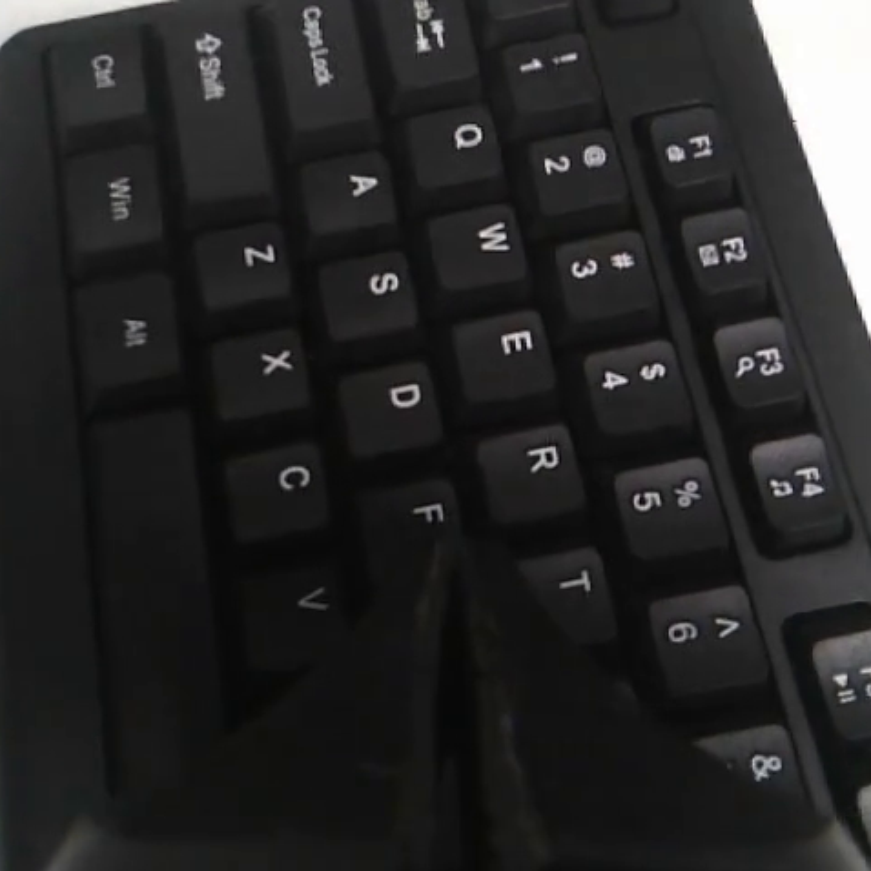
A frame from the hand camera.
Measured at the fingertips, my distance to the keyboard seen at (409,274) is 0.062m.
